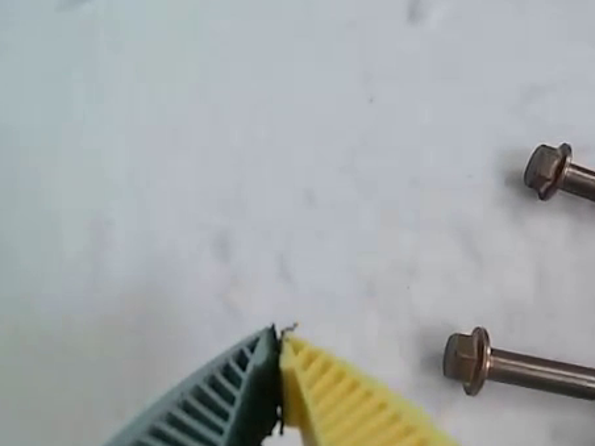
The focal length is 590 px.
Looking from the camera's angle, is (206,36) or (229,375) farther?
(206,36)

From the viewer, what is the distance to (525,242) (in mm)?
194

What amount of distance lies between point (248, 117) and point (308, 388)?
0.434 feet

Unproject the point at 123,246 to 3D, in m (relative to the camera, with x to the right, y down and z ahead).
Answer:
(-0.059, 0.008, 0.205)

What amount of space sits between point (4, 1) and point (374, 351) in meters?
0.21

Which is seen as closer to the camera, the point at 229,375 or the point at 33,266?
the point at 229,375

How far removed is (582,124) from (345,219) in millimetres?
94

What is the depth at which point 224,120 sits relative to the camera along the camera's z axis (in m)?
0.22

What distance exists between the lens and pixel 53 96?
0.761 ft

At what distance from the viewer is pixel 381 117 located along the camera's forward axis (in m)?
0.22

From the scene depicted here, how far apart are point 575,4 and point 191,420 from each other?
0.22 meters

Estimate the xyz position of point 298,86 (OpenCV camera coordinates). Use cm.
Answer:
(0.0, -5.2, 22.5)

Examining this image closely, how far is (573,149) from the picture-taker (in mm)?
209

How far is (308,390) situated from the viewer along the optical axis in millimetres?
110

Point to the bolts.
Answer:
(564,371)

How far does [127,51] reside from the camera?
237 millimetres

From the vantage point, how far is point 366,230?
0.660ft
